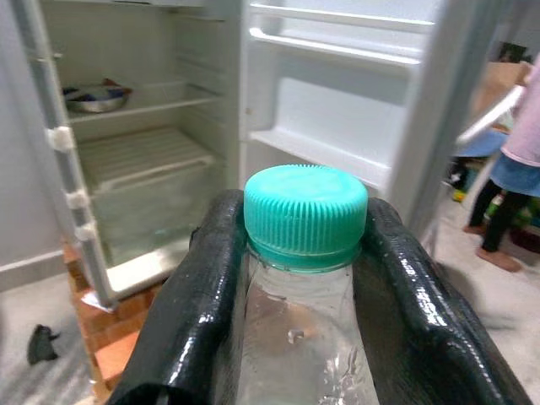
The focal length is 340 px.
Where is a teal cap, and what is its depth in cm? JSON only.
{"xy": [305, 210], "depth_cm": 7.1}
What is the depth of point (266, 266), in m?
0.079
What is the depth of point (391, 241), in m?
0.072
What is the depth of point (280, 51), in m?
0.632
